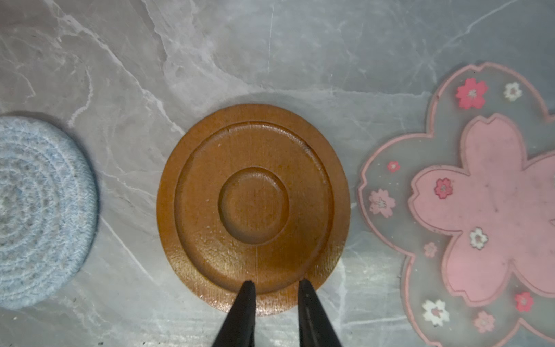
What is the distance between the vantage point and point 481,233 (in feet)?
0.444

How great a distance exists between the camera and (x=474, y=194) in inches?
5.33

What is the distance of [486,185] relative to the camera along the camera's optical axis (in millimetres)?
135

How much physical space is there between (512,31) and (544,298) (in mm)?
145

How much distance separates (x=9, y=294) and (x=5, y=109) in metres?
0.108

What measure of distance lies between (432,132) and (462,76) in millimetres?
37

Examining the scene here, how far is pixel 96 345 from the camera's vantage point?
0.472ft

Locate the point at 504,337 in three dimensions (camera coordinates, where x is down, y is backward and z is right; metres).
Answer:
(0.085, -0.135, 0.127)

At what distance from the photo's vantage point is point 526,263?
0.134 metres

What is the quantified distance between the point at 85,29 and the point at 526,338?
31.7cm

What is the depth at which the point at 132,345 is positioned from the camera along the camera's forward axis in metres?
0.143

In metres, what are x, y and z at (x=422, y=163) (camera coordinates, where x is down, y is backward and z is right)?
(-0.006, -0.135, 0.085)

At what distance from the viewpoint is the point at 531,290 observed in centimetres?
13.4

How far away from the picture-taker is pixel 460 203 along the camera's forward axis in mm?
136

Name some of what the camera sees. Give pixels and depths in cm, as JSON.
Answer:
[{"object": "pink flower coaster", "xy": [495, 210], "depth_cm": 13.5}, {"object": "wooden coaster", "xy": [254, 206], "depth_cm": 13.8}]
